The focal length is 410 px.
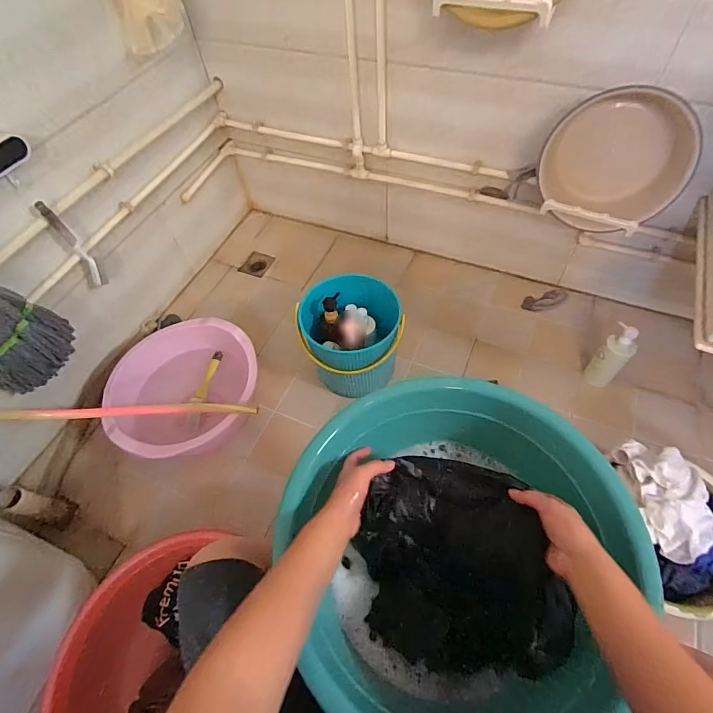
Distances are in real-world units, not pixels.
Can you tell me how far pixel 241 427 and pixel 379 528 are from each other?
0.65 metres

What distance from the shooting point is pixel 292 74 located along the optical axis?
3.980 ft

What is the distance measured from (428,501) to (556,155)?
0.85m

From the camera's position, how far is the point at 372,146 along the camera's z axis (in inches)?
48.31

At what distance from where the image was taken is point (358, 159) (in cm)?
126.8

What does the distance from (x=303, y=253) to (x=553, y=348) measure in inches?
35.99

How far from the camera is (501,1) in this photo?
2.302 feet

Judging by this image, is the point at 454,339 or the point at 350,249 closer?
the point at 454,339

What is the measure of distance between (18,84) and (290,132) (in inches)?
27.97

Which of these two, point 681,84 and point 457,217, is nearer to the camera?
point 681,84

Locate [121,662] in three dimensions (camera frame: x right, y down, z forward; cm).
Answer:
(-44.6, 57.9, 78.6)

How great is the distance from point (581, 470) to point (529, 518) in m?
0.09

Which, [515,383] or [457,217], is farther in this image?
[457,217]

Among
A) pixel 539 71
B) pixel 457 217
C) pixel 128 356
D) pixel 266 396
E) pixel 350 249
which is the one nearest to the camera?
pixel 539 71

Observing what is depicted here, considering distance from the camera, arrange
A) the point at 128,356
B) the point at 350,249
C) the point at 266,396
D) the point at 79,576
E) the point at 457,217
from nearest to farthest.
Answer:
the point at 79,576, the point at 128,356, the point at 266,396, the point at 457,217, the point at 350,249

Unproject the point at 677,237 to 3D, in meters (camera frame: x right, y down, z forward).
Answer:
(0.871, -0.324, 1.124)

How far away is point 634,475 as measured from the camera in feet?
2.72

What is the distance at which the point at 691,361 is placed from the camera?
1216 millimetres

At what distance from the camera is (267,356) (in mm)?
1287

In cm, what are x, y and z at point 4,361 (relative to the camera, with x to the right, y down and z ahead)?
(-73.3, 1.1, 86.2)

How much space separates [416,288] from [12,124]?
3.514ft

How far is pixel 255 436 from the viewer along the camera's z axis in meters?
1.14

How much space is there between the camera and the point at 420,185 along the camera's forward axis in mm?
1270
